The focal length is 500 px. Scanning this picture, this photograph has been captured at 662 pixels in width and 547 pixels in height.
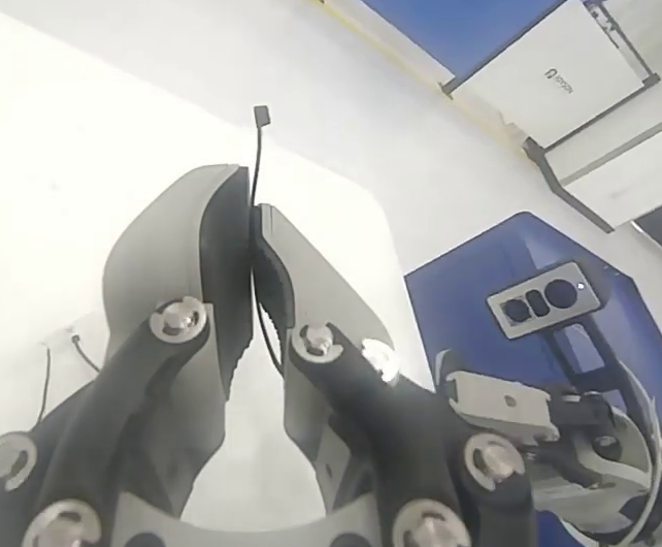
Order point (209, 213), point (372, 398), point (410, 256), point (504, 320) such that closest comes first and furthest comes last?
1. point (372, 398)
2. point (209, 213)
3. point (504, 320)
4. point (410, 256)

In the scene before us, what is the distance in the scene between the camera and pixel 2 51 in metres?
0.396

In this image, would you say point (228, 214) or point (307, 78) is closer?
point (228, 214)

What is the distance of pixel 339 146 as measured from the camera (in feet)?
7.927

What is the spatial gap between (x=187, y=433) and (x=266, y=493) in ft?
1.161

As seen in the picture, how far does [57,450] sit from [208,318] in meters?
0.031

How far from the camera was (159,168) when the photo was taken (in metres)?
0.477

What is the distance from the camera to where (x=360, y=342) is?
9.4 centimetres

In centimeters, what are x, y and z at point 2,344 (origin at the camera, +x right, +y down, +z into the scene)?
(-21.8, 4.9, 30.6)

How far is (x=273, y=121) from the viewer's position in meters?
2.113

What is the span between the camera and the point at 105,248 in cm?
39.4

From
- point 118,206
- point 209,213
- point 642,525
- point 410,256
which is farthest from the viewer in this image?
point 410,256

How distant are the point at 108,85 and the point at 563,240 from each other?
27.02 inches

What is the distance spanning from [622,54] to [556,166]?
113.1cm

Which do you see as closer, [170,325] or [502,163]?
[170,325]

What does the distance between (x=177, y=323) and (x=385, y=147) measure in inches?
110.59

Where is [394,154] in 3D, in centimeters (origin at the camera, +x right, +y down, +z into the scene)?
(35.6, -66.8, 280.3)

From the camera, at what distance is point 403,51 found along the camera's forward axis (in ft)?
12.043

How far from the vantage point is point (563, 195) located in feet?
15.964

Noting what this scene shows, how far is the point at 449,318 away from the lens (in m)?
0.733

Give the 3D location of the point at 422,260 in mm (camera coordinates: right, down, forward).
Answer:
(430, -65, 2455)

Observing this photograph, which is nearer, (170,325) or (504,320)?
(170,325)

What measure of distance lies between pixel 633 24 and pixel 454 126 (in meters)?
2.205
